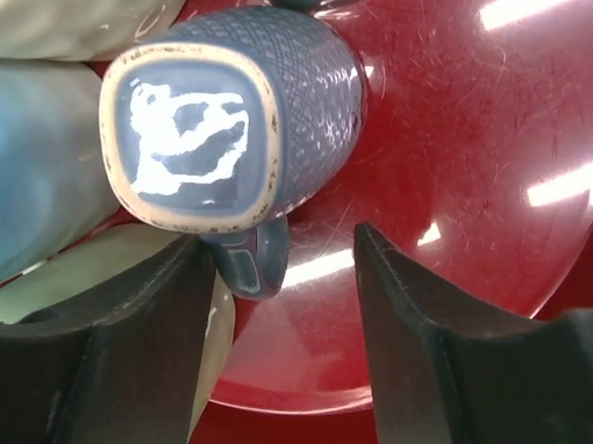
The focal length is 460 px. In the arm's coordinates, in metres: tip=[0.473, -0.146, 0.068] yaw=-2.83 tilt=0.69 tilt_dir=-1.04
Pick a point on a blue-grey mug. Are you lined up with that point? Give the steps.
Blue-grey mug: at (233, 113)
Where the gripper would land, going straight down: (284, 231)
Gap right in the image ≈ 0.001 m
Gap up in the image ≈ 0.042 m
Image right, in the arm's axes = (cos(yaw), sin(yaw)) = (cos(-2.83), sin(-2.83)) = (-0.952, -0.307)
Image up, in the arm's axes = (-sin(yaw), cos(yaw)) = (0.307, -0.952)
Move = gap right · image right + gap up · image up = 0.001 · (-0.952, -0.307) + 0.042 · (0.307, -0.952) = (0.012, -0.040) m
Goal = tip + move = (0.473, -0.146) + (0.012, -0.040) = (0.485, -0.186) m
Distance to move = √(0.012² + (-0.040)²) = 0.042 m
Lined up (within 0.02 m)? 0.042 ≥ 0.02, so no
